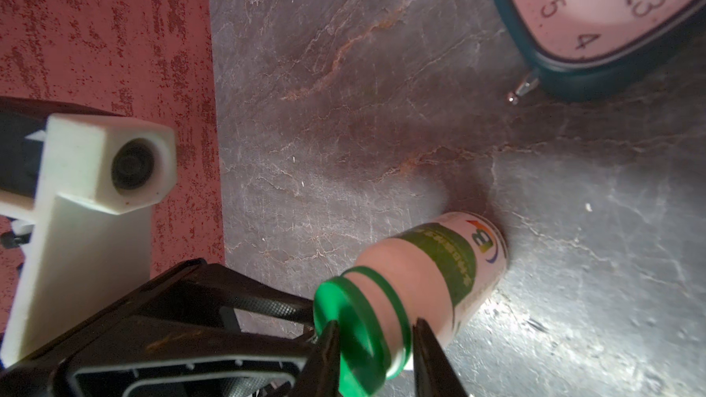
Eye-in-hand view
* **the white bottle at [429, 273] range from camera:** 110 mm
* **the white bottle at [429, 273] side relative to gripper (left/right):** Right
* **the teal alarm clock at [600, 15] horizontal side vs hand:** Right
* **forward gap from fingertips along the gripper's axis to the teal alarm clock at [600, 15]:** 38 mm
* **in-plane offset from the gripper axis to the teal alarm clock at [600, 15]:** Right 75 mm, up 95 mm
